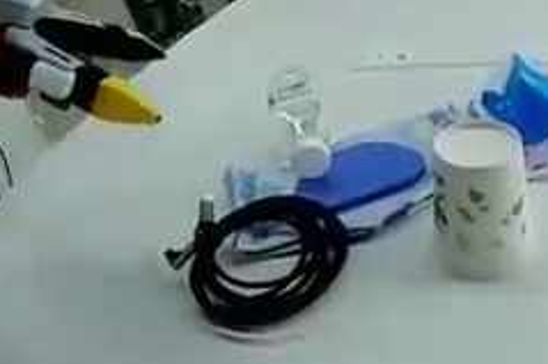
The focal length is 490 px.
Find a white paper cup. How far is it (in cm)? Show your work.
Location: (484, 232)
Edges: (482, 122), (482, 278)
Apparent span = 278 - 122 = 156 px
True span: about 9.5 cm
Depth = focal length * true span / apparent span = 490 * 9.5 / 156 = 29.8 cm
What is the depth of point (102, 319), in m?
0.341
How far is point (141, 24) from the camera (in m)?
3.429
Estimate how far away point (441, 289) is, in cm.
29.2
